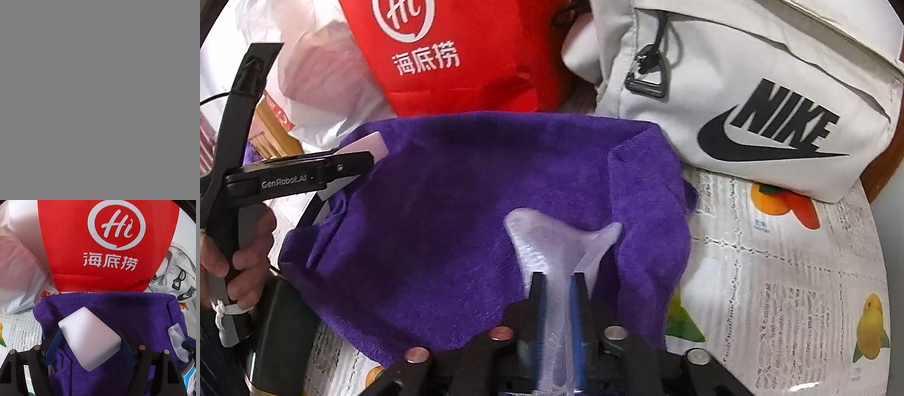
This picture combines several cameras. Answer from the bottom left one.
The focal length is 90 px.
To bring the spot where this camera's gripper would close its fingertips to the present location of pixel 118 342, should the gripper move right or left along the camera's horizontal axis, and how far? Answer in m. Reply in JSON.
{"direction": "right", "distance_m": 0.035}

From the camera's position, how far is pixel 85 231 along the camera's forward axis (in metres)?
0.10

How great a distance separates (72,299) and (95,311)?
50 mm

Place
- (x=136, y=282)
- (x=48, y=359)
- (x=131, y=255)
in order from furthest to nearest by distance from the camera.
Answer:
1. (x=136, y=282)
2. (x=131, y=255)
3. (x=48, y=359)

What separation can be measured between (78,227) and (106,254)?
0.06 metres

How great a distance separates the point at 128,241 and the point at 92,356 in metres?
0.16

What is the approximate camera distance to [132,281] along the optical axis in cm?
18.8

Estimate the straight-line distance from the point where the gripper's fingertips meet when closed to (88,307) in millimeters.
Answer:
52

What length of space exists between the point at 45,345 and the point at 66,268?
0.437 feet

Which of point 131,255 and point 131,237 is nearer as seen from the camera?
point 131,237

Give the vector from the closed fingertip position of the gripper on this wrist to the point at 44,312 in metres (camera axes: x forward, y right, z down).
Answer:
(0.002, -0.073, -0.022)

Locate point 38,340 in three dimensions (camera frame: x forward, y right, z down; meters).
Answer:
(0.134, -0.110, 0.078)

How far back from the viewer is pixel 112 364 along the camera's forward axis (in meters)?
0.13

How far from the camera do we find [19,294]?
122 mm

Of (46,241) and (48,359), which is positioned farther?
(46,241)

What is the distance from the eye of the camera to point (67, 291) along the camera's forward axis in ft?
0.67

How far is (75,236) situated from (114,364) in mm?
214

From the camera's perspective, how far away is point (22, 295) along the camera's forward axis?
0.13 metres

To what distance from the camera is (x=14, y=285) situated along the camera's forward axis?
0.350 feet

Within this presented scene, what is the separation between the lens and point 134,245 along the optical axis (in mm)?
124

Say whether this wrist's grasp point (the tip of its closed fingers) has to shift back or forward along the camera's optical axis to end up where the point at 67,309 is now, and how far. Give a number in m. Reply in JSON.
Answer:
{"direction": "forward", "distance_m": 0.034}

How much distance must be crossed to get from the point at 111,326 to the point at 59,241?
0.567 ft

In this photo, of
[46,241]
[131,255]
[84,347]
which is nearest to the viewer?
[84,347]

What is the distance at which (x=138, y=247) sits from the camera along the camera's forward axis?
0.418 feet

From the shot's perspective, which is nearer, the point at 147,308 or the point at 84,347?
the point at 84,347

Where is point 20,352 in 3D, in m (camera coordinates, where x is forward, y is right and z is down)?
(0.053, -0.074, 0.051)

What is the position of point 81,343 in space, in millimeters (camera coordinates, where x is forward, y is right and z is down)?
(92, -17, 49)
